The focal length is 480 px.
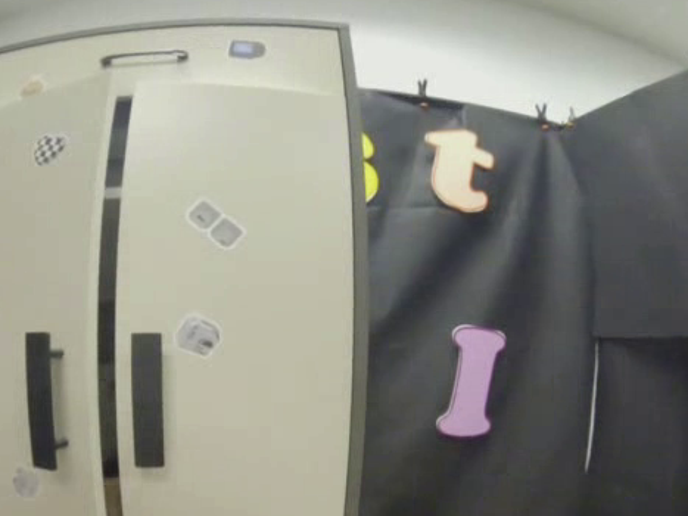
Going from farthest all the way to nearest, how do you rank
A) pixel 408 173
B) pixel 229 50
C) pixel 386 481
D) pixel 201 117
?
pixel 408 173 > pixel 386 481 > pixel 229 50 > pixel 201 117

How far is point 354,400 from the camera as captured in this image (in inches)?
19.22

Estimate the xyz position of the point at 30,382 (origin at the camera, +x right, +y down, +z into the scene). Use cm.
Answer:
(-29.7, 12.0, 36.1)

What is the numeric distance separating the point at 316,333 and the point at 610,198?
41.10 inches

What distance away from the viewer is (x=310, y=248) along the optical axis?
0.503 meters

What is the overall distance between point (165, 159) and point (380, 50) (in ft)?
3.942

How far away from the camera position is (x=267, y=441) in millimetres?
441

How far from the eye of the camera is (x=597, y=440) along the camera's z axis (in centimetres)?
101.4

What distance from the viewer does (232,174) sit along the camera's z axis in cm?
48.9

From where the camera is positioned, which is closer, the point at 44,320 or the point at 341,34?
the point at 44,320

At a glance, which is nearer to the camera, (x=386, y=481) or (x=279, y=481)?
(x=279, y=481)

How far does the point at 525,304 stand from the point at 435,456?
48.7cm

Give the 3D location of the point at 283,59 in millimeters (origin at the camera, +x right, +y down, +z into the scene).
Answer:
(-64, -319, 599)

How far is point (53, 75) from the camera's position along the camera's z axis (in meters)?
0.502

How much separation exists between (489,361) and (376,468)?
1.307 feet

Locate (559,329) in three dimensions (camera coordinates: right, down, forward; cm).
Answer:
(56.5, 17.0, 112.6)

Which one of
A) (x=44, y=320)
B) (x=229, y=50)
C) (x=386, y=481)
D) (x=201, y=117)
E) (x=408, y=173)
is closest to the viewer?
(x=44, y=320)

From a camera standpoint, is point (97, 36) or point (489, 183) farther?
point (489, 183)

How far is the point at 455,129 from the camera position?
132.1 centimetres

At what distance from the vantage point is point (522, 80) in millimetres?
1500

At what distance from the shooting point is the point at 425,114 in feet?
4.371

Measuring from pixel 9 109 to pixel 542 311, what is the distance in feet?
3.902

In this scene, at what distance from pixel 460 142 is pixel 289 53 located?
31.67 inches
